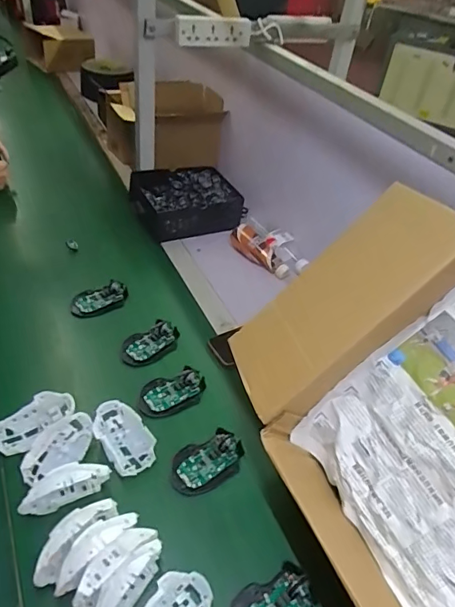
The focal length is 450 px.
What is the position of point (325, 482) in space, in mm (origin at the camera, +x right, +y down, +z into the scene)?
(129, 235, 596)

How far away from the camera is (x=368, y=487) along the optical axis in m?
0.548

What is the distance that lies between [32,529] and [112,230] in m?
0.767

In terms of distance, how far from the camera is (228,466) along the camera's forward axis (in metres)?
0.669

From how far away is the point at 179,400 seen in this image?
0.748 m

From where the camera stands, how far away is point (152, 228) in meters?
1.070

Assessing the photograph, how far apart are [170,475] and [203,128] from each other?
0.910 meters

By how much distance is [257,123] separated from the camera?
1.213 meters

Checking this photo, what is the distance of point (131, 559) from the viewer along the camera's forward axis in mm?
511

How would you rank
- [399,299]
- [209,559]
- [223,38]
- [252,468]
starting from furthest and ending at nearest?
[223,38]
[252,468]
[209,559]
[399,299]

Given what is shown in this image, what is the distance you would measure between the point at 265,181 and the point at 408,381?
88.7cm

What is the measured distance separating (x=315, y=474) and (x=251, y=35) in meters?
0.871

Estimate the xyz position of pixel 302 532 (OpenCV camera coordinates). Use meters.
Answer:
(0.102, 0.309, 0.612)

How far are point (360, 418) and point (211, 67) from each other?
855 mm

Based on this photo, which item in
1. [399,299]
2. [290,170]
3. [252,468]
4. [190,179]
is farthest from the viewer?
[290,170]

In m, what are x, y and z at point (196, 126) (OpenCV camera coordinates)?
(-0.082, -0.473, 1.213)

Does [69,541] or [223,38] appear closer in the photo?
[69,541]

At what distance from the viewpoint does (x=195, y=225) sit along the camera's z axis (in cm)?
108.2

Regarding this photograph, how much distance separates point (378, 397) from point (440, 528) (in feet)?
0.509

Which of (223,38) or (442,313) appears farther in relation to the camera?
(223,38)

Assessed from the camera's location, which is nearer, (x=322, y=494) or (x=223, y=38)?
(x=322, y=494)

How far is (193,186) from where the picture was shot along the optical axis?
115.4cm

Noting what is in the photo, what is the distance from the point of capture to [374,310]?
0.538 meters
